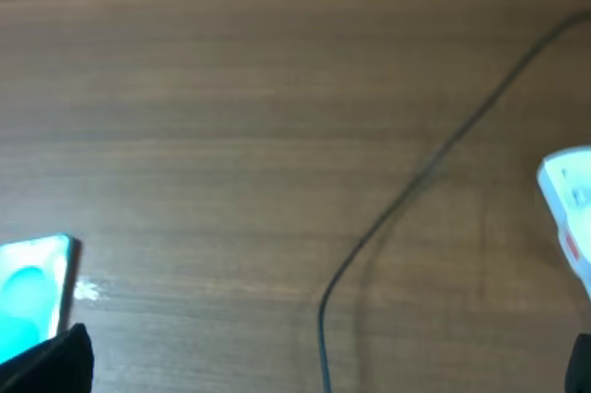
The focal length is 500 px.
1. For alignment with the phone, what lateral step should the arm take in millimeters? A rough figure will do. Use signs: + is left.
+241
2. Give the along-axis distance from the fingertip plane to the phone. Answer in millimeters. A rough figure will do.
227
